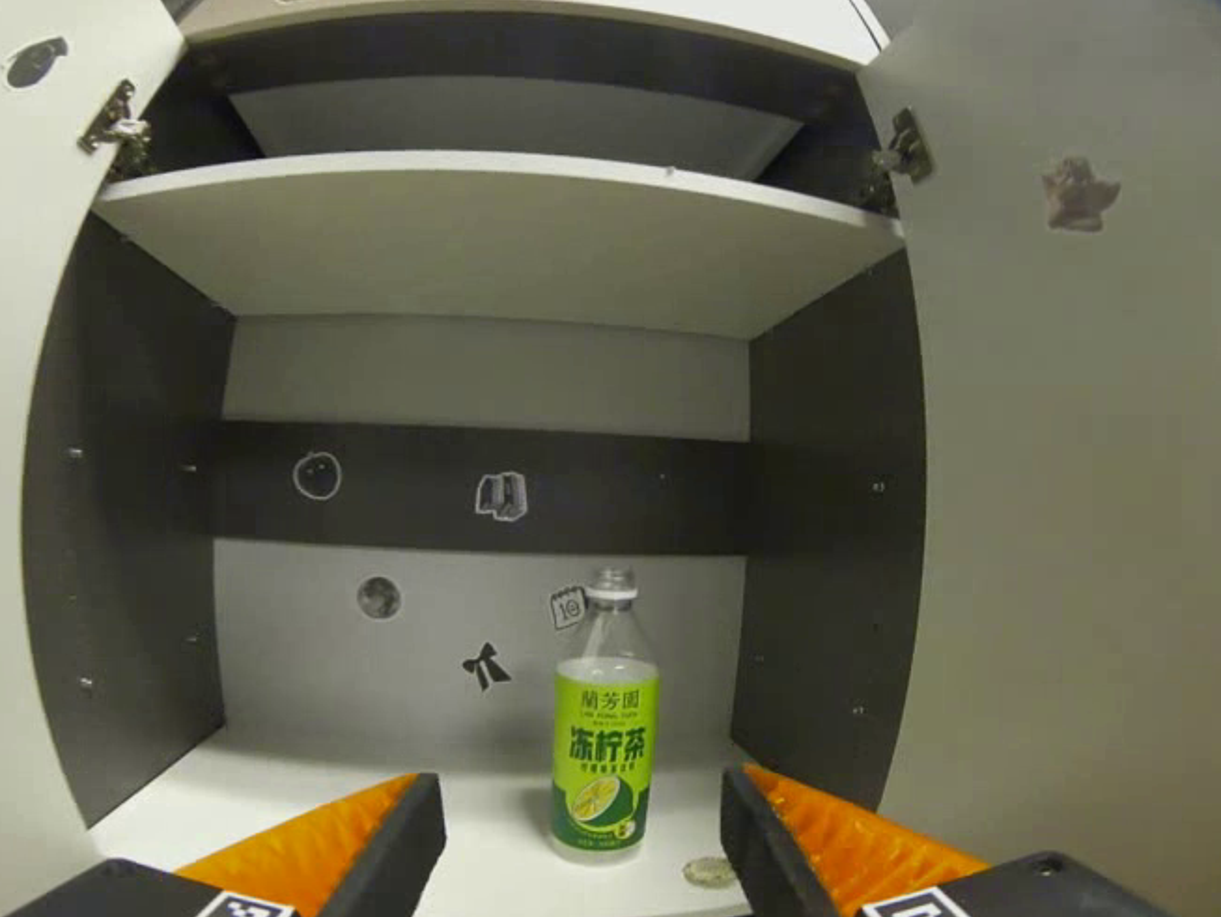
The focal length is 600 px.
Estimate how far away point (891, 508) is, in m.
0.322
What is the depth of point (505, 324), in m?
0.524
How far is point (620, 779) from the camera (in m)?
0.317
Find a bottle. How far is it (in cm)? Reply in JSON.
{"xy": [603, 733], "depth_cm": 31.5}
